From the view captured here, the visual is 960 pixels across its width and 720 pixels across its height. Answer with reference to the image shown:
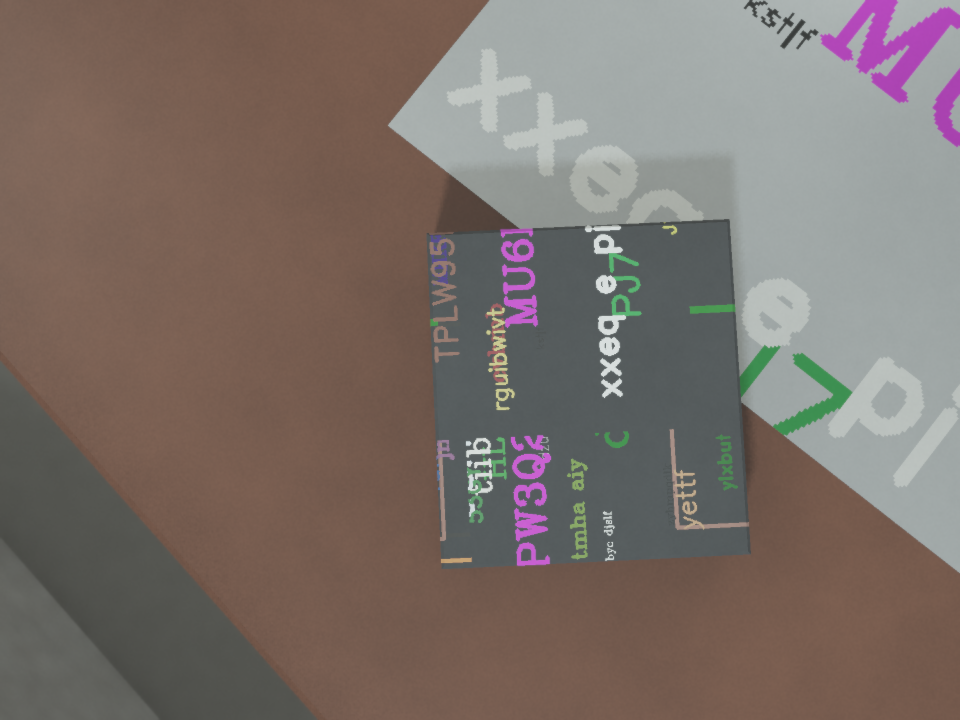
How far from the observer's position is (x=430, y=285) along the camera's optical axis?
36.6cm

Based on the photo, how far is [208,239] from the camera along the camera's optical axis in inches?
15.62

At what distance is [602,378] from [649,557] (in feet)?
0.143

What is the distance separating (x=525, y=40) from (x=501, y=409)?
104 millimetres

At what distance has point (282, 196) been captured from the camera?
398mm

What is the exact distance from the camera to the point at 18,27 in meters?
0.402

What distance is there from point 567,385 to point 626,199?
62 mm

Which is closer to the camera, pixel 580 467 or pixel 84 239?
pixel 580 467

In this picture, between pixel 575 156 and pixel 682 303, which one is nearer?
pixel 682 303

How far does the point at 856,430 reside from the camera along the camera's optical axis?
1.286 feet

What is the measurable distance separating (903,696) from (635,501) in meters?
0.091

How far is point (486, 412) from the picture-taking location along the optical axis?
0.362 m

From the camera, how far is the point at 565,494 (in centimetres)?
36.1

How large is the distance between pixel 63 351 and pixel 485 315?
0.113 meters

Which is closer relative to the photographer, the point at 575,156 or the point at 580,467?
the point at 580,467

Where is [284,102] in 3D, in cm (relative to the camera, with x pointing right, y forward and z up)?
(-5.1, 40.0, 6.8)

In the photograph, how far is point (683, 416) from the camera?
1.189 feet

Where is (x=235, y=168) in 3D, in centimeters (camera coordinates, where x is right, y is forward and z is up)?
(-6.4, 39.9, 5.0)

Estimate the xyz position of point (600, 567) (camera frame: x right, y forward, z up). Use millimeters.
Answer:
(31, 389, -53)

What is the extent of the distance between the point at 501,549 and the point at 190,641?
992 millimetres

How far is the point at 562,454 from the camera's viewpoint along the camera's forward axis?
362 mm
